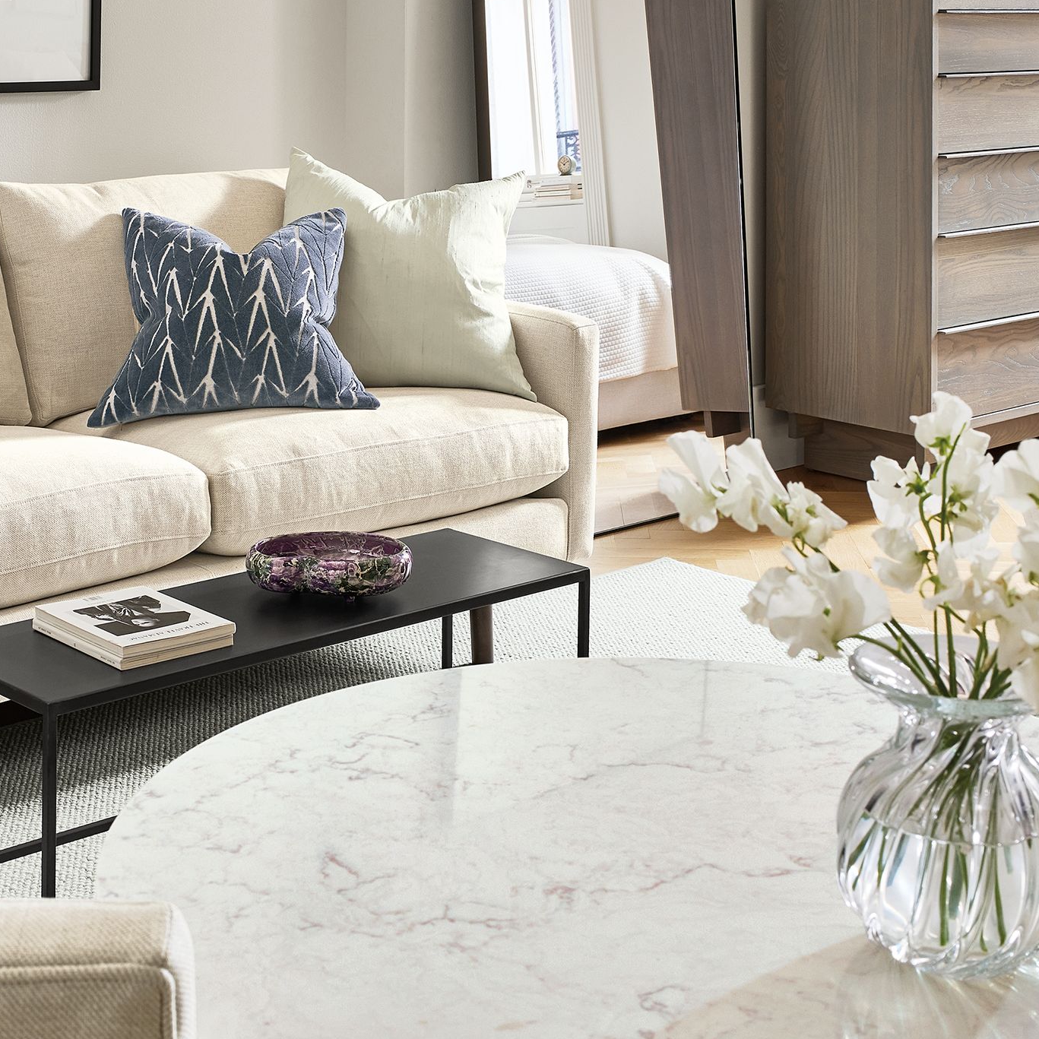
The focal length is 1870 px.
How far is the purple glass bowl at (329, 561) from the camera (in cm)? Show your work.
Endpoints: (245, 565), (412, 565)
Real size ≈ 23.8 cm
Apparent size = 412 − 245 = 167 px
Depth = focal length × real size / apparent size = 1870 × 23.8 / 167 = 266.5 cm
